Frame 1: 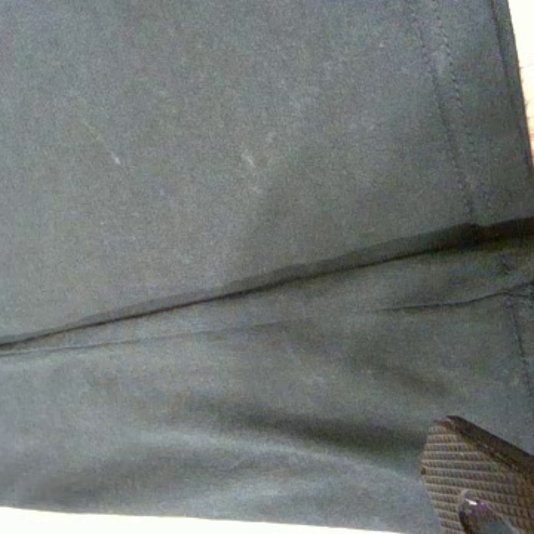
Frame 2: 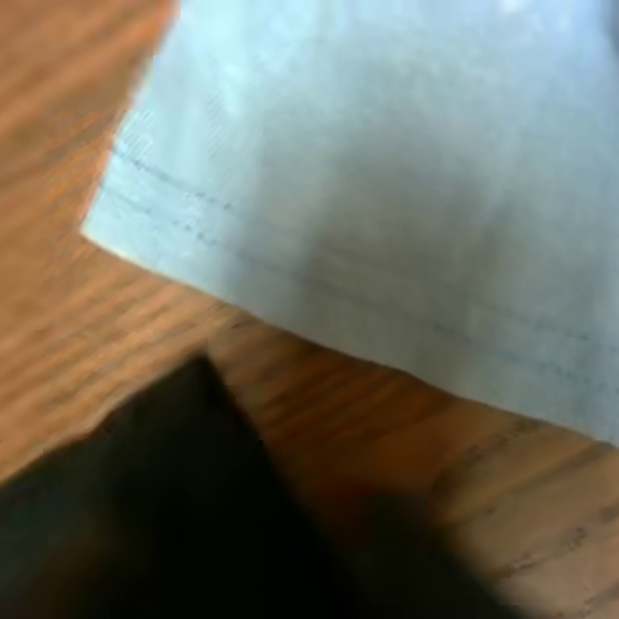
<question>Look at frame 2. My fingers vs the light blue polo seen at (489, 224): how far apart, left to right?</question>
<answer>Around 3.8 cm right.</answer>
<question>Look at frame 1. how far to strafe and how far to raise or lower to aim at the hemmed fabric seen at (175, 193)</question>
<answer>About 1.1 cm left and 1.6 cm up.</answer>
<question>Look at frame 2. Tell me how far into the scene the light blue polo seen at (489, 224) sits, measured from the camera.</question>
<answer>It's 9.0 cm away.</answer>
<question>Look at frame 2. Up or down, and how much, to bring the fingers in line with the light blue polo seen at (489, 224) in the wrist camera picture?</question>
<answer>Looks like 4.6 cm up.</answer>
